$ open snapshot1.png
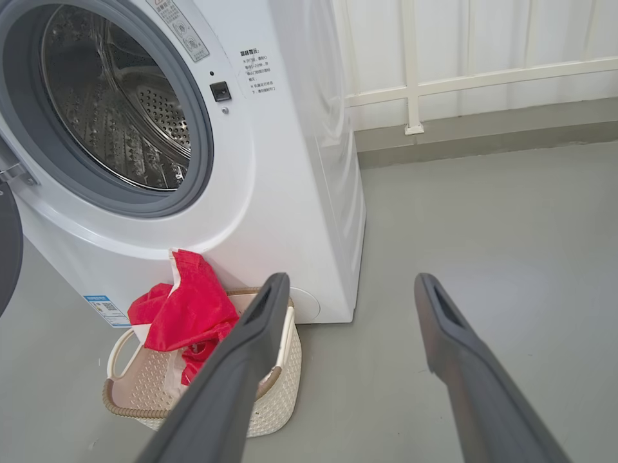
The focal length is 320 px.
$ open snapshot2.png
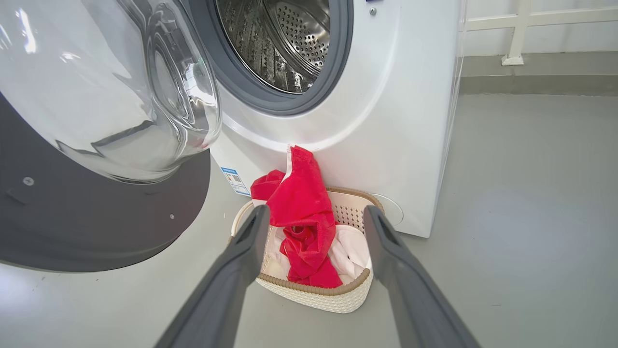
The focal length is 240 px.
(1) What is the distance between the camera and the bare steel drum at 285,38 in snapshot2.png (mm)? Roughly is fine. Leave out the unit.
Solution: 771
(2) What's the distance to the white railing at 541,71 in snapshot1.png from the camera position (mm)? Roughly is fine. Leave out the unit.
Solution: 1119
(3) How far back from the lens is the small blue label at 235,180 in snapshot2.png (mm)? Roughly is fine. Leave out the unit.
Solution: 759
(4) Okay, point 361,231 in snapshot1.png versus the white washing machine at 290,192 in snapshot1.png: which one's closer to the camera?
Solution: white washing machine at 290,192 in snapshot1.png
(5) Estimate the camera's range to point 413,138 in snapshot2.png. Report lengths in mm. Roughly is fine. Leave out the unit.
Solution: 379
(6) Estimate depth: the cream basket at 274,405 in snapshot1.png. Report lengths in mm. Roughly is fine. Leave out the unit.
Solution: 465
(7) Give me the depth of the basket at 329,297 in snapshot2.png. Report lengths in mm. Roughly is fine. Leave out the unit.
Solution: 398
